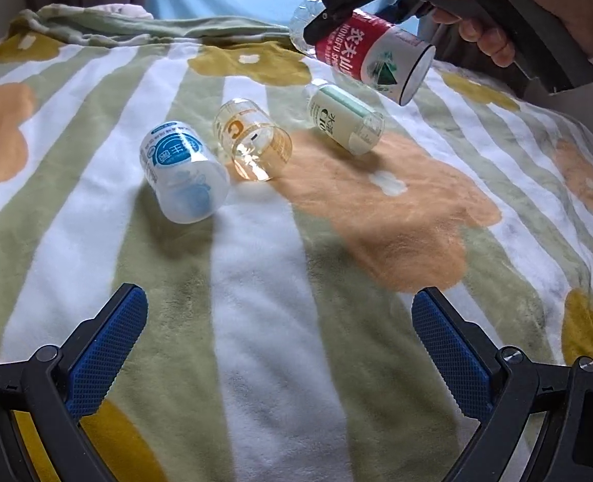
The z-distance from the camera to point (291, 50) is 59.7 cm.
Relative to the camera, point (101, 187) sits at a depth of 24.8 cm.
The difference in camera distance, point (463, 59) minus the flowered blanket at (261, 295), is 79.7 cm.
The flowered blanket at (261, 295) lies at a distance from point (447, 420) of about 15.0 cm.
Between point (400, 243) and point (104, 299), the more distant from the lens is point (400, 243).
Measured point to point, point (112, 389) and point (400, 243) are 24.4 cm apart.
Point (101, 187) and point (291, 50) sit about 53.4 cm from each other.
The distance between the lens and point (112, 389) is 13.9 cm.
